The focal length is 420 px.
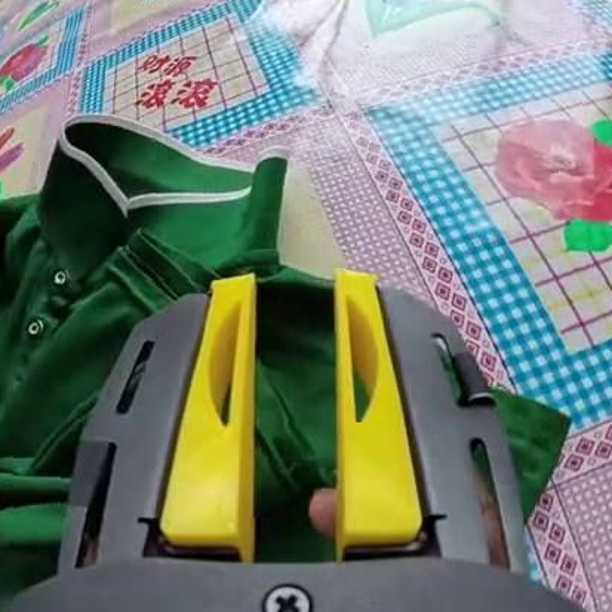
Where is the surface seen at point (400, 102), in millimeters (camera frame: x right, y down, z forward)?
(84, -179, 336)

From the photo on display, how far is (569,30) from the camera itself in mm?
332

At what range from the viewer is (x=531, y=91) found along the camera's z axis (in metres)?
0.31

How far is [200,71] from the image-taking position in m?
0.43

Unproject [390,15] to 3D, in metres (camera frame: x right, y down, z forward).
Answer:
(0.097, -0.329, 0.399)

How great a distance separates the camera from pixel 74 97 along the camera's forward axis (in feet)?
1.63

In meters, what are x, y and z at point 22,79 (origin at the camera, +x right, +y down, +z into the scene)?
(-0.521, -0.411, 0.590)

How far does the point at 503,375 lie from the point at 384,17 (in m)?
0.41

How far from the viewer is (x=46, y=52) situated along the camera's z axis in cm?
60.7

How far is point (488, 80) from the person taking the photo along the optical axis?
1.078 feet

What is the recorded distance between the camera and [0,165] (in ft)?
1.60

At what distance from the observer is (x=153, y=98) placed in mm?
434

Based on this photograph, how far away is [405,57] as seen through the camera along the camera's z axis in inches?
14.38
